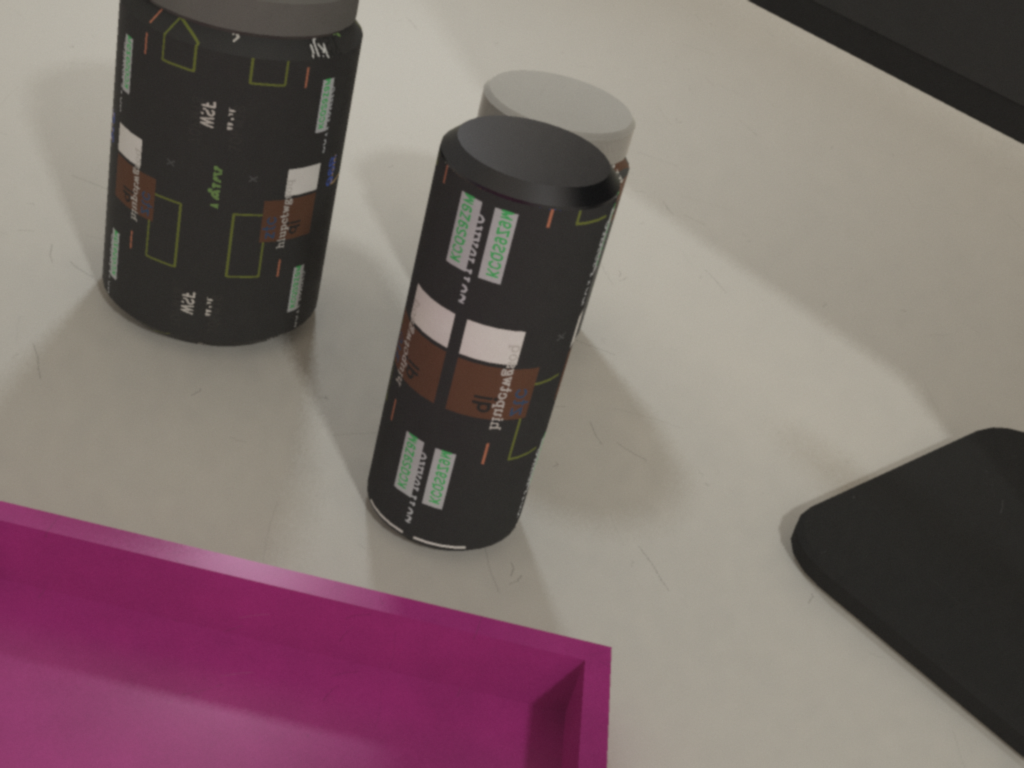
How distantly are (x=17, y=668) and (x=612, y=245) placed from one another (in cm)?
37.5

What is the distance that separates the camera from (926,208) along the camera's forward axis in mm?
774

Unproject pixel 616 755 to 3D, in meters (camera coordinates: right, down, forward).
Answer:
(0.030, 0.106, 0.364)

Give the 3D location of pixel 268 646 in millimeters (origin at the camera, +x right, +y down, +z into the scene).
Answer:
(-69, 75, 364)

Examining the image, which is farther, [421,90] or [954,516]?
[421,90]

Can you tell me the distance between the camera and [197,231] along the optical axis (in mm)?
450

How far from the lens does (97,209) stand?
1.797 ft

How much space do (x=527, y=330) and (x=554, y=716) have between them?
0.364ft

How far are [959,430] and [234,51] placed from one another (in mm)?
346

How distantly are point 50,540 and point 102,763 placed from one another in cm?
6.6

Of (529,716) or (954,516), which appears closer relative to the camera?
(529,716)

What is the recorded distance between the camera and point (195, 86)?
0.421m

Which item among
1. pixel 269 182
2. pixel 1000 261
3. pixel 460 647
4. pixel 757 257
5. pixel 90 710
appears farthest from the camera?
pixel 1000 261

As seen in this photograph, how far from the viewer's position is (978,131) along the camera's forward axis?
92.4 cm

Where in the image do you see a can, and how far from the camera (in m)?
(488,327), 0.367 m

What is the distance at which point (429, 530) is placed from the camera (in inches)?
16.13

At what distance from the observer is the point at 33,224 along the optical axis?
0.526 m

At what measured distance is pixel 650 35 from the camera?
0.933m
